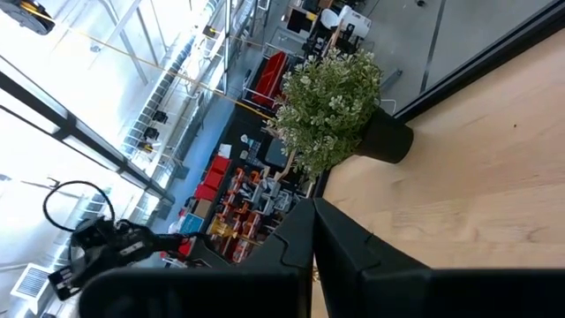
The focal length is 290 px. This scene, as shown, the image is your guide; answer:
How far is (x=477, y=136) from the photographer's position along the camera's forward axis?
318mm

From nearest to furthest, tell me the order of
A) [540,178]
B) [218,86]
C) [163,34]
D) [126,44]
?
1. [540,178]
2. [126,44]
3. [163,34]
4. [218,86]

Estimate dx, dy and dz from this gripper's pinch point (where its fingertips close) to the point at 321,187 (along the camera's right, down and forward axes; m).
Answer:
(0.097, 0.057, 0.708)

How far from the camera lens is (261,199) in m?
2.399

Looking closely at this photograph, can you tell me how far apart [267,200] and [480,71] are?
2114mm

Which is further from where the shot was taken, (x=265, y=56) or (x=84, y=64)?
(x=265, y=56)

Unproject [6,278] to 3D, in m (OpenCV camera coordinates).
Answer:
(-2.878, 1.217, 2.949)

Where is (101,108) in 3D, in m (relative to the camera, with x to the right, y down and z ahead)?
(-2.081, -0.604, 3.238)

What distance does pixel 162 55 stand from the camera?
3.934m

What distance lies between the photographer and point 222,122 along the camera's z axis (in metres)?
4.233

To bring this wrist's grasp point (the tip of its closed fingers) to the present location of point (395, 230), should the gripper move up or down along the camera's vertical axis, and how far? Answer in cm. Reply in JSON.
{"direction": "down", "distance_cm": 7.9}

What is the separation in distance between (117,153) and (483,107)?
3.210 meters

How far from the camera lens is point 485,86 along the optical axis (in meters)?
0.337

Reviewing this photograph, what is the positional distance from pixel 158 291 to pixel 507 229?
0.966ft

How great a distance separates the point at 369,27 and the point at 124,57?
321.9 cm

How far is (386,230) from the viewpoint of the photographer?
422mm

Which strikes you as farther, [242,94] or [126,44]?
[242,94]

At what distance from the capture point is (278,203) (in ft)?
7.905

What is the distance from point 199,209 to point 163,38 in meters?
2.653

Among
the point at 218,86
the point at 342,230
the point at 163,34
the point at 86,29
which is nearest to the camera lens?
the point at 342,230

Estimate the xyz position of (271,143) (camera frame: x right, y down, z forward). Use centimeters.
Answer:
(-11.1, -15.3, 249.2)

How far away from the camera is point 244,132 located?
4.272 meters

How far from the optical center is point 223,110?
425.7 cm

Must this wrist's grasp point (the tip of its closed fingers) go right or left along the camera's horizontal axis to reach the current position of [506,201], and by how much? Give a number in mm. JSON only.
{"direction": "right", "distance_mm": 187}

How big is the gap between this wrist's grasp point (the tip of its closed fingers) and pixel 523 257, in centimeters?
21.5

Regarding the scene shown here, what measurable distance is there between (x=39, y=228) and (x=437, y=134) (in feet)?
13.263

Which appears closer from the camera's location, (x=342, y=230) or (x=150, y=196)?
(x=342, y=230)
